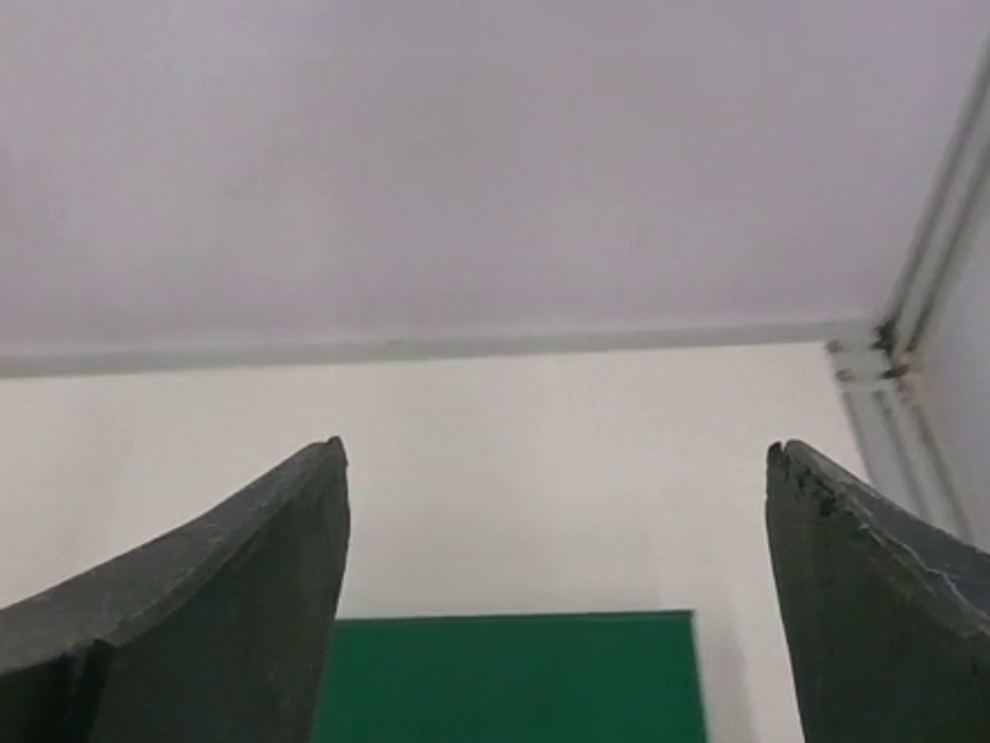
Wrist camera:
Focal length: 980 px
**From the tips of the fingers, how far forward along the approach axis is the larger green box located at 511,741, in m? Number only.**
0.063

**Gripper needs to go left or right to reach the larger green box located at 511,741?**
left

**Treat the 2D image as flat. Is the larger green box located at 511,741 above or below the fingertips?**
below

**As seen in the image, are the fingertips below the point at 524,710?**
no

